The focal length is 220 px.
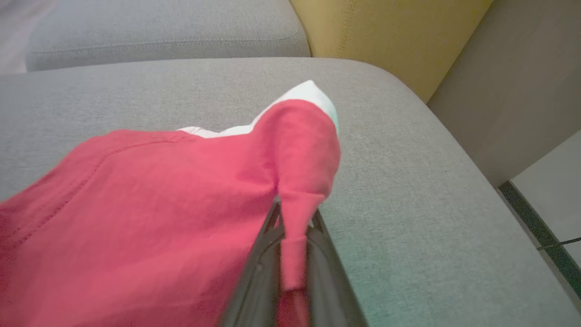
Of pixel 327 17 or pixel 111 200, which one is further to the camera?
pixel 327 17

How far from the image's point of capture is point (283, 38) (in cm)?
45.5

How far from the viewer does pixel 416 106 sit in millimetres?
295

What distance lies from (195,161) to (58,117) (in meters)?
0.196

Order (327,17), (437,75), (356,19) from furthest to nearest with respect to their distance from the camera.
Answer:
(437,75), (327,17), (356,19)

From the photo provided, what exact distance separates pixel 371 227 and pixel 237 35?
0.437 metres

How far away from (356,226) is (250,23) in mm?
466

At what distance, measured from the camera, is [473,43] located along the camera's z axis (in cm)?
44.3

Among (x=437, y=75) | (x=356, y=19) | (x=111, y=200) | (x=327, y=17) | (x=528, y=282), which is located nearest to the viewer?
(x=111, y=200)

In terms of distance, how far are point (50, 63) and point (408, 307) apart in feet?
2.044

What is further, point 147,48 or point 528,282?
point 147,48

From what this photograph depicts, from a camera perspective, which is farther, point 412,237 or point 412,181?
point 412,181

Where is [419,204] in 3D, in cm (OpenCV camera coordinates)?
(11.2, 1.9, 19.3)

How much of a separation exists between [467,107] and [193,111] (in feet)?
1.904

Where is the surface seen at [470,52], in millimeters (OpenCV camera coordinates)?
(380, -274, 454)

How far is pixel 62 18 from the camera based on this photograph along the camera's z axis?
0.403m

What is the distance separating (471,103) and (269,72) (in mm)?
473

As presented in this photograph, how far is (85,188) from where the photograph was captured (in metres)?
0.116

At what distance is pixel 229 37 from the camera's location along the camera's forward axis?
0.420 meters

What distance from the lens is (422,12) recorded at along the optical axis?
373 millimetres

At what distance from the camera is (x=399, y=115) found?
0.892 ft

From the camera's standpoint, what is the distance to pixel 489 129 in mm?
482

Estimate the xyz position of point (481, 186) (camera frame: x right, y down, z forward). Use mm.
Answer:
(190, 5, 217)
